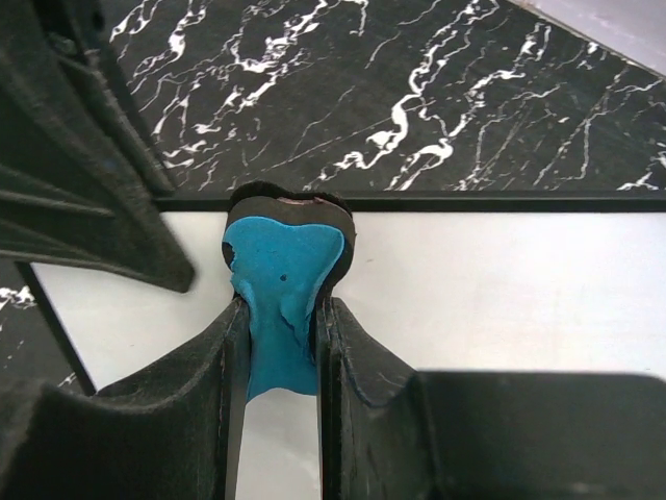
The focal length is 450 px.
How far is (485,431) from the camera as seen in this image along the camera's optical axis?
32mm

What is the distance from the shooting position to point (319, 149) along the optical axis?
37.4 cm

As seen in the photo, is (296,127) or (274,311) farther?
(296,127)

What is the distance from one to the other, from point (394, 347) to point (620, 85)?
366 mm

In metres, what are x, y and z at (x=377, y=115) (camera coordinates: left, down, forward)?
(-0.037, -0.114, 0.387)

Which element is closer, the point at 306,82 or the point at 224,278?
the point at 224,278

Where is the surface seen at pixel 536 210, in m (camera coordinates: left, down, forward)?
(-0.061, -0.012, 0.138)

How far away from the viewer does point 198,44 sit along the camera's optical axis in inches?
16.38

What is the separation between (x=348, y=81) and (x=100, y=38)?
0.297m

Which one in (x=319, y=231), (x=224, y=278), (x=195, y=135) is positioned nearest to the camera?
(x=319, y=231)

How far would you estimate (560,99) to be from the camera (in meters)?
0.393

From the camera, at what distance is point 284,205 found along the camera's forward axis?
4.92 inches

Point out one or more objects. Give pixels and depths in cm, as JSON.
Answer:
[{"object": "blue eraser", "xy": [284, 270], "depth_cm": 12.5}]

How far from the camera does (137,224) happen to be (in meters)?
0.133

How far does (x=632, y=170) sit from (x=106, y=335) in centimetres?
39.2

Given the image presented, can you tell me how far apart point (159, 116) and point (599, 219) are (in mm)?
357

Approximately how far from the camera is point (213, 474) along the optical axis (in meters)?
0.079

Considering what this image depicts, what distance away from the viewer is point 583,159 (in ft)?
1.216
